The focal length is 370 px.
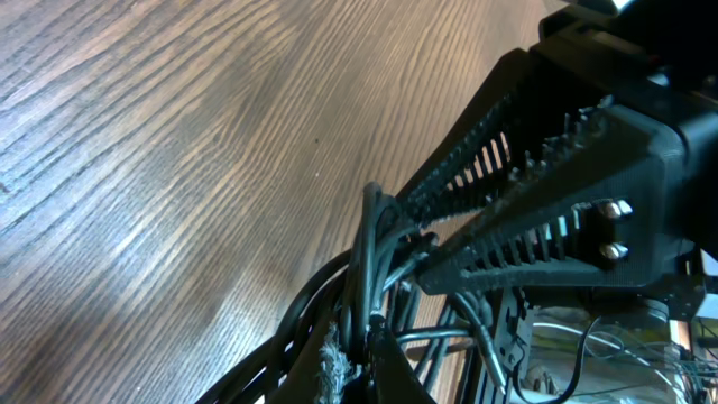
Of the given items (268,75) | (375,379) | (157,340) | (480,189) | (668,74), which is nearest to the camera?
(375,379)

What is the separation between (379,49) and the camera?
0.33 meters

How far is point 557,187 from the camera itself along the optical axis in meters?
0.10

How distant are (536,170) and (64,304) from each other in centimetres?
19.6

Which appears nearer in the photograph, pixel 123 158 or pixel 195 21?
pixel 123 158

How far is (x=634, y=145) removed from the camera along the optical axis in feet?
0.30

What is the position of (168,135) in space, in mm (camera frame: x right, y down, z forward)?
(-104, -37, 197)

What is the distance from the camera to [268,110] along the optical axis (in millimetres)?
241

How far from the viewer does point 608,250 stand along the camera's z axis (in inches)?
4.52

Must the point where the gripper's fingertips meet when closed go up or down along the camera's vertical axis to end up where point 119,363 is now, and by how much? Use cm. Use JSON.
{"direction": "down", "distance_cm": 4.1}

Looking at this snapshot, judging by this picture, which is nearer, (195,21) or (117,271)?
(117,271)

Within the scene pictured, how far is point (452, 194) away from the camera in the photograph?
153mm

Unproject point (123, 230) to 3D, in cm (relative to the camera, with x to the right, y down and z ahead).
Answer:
(-11.5, 1.4, 17.6)

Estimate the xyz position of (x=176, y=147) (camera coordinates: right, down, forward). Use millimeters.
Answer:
(-101, -30, 199)

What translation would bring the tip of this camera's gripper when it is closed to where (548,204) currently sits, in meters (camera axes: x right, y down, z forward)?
(0.054, -0.033, 0.008)

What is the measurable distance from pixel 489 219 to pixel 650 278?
0.06 meters

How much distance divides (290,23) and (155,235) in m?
0.17

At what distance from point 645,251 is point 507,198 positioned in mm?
45

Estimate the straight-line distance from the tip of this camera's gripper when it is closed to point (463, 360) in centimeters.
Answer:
29.4

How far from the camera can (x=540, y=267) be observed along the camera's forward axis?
12.2 cm

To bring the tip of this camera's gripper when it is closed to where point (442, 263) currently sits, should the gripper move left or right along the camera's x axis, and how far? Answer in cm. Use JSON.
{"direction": "right", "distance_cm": 2.8}

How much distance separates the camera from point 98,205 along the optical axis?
17.1 cm

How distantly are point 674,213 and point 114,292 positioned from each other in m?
0.22

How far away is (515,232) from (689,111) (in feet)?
0.17

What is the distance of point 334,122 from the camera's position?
279mm

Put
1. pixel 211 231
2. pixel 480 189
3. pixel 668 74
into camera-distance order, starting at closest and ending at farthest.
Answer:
pixel 668 74 → pixel 480 189 → pixel 211 231

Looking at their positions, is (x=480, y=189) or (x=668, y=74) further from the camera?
(x=480, y=189)
